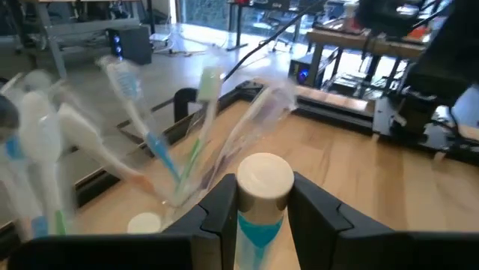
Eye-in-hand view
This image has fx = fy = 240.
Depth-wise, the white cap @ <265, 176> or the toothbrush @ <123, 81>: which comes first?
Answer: the white cap
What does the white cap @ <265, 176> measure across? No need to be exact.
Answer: 2 centimetres
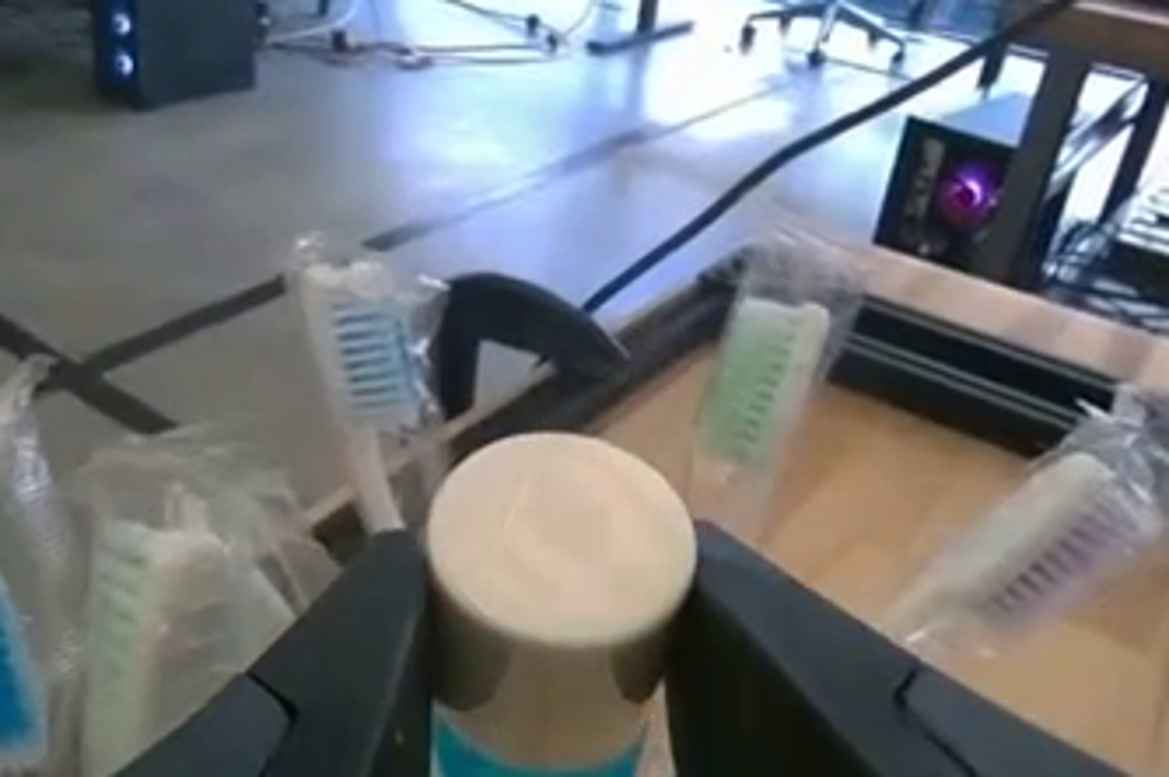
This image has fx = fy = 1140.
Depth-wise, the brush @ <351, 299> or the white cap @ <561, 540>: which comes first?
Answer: the white cap
